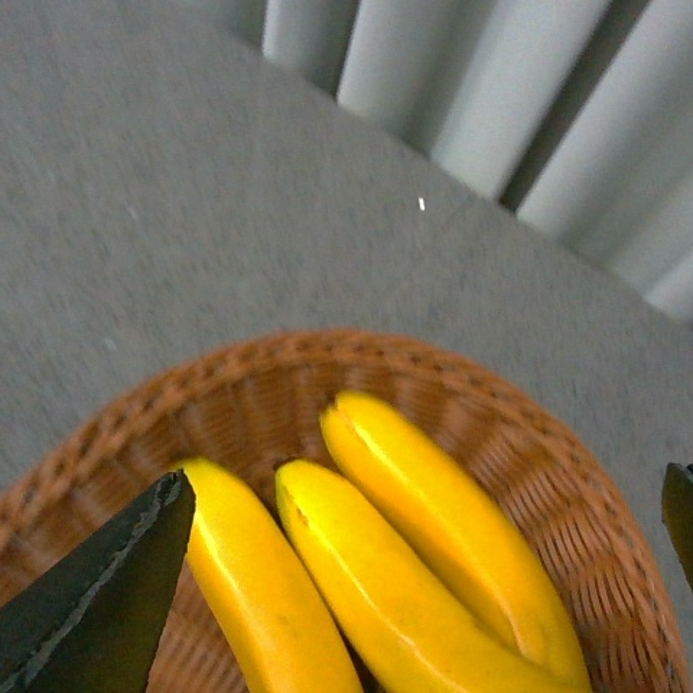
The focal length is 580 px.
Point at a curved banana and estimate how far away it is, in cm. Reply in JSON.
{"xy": [406, 624], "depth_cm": 19.7}
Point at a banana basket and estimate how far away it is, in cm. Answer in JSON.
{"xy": [241, 407], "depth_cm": 25.7}
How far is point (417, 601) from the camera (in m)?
0.203
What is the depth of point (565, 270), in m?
0.437
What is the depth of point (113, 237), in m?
0.341
